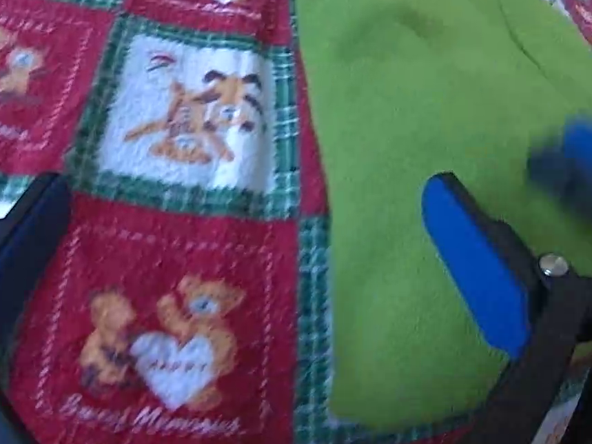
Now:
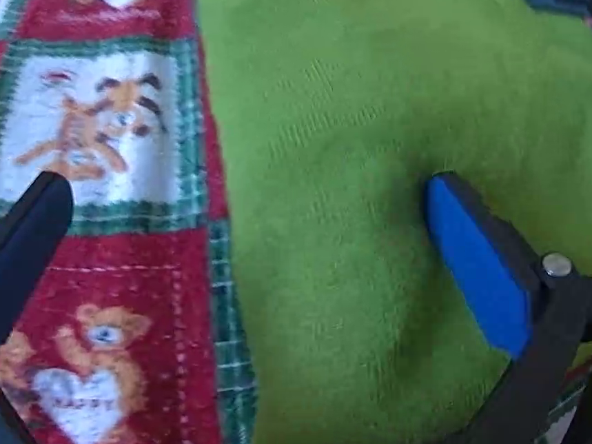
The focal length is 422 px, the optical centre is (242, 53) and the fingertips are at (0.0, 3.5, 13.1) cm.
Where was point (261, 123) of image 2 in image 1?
[351, 140]
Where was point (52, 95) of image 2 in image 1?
[160, 76]
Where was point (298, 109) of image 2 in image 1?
[381, 134]
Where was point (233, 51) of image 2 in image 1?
[330, 69]
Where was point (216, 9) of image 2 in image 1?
[317, 26]
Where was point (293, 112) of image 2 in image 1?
[377, 136]
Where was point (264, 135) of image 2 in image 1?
[353, 152]
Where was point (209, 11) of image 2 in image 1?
[311, 27]
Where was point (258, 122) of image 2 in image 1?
[348, 139]
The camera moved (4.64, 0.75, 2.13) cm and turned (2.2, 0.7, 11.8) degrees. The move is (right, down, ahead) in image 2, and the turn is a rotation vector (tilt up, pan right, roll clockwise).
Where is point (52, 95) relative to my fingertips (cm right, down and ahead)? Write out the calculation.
Same point in image 1: (160, 76)
Lens distortion: too large to triangulate
Depth by eye ≈ 16.9 cm
Right of the camera ≈ -8.3 cm
Down from the camera ≈ 1.8 cm
Offset = (right, down, depth) - fingertips = (-8.3, 1.8, 16.9) - (0.0, 3.5, 13.1) = (-8.3, -1.7, 3.8) cm
Between the fingers? no
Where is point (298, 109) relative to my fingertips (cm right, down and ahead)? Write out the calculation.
Same point in image 1: (381, 134)
Lens distortion: too large to triangulate
Depth by eye ≈ 13.1 cm
Right of the camera = (x - centre x) · depth / focal length = (298 - 242) · 13.1 / 422 = 1.7 cm
Down from the camera = (y - centre y) · depth / focal length = (109 - 53) · 13.1 / 422 = 1.7 cm
Offset = (right, down, depth) - fingertips = (1.7, 1.7, 13.1) - (0.0, 3.5, 13.1) = (1.7, -1.8, 0.0) cm
Between the fingers? maybe
